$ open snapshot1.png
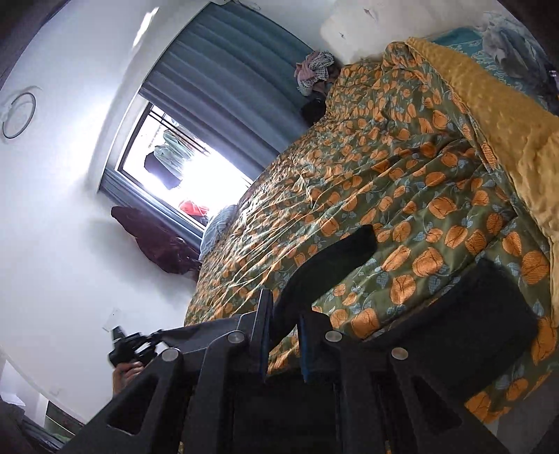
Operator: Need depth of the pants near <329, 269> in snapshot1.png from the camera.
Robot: 0.122 meters
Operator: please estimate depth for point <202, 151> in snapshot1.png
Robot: 2.648 meters
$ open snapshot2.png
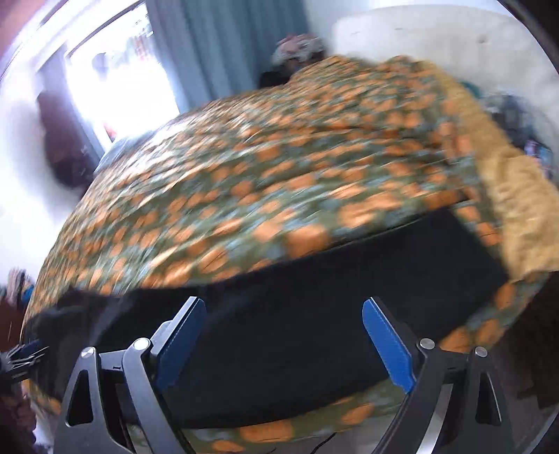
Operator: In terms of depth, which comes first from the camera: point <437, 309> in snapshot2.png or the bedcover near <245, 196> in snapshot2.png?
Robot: point <437, 309> in snapshot2.png
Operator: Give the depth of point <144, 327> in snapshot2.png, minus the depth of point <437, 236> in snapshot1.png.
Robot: -0.053 meters
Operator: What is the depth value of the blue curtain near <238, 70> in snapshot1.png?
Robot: 1.761 meters
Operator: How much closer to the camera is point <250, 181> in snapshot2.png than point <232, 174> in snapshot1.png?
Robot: 2.472 meters
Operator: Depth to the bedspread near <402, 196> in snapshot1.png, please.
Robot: 0.374 meters
